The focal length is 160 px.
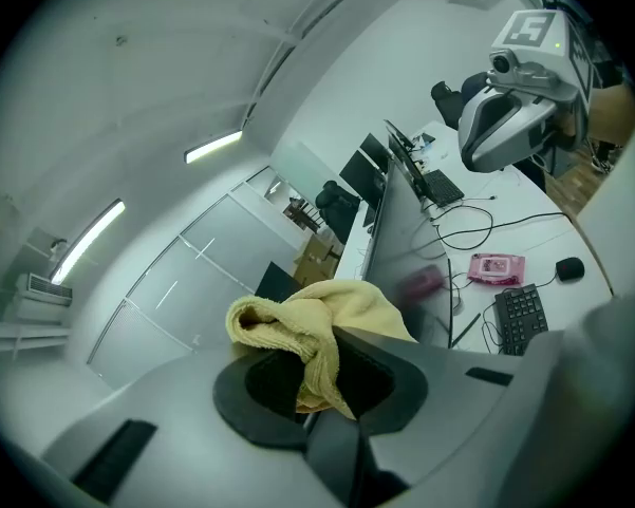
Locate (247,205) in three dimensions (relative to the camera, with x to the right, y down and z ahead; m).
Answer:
(-1.335, -0.937, 2.825)

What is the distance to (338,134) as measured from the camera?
2.730m

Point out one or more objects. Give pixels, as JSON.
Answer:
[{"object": "bunched yellow cloth", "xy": [320, 317]}]

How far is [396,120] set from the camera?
7.193 ft

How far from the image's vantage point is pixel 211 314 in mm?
1931

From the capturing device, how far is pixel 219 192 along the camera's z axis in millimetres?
2526

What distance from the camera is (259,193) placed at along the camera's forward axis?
10.054 ft

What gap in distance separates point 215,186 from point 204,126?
4.107 feet

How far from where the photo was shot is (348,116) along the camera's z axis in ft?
7.938

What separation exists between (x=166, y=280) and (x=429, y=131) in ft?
12.833

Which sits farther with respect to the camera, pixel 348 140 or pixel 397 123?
pixel 348 140

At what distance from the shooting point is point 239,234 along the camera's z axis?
8.386 ft

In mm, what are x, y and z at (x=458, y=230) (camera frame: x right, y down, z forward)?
(604, -97, 559)

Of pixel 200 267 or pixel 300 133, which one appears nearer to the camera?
pixel 200 267

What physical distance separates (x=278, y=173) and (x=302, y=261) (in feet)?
8.335

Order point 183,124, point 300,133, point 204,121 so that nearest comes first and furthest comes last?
point 183,124 → point 204,121 → point 300,133

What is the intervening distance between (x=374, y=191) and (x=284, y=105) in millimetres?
3196

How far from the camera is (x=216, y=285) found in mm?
2090
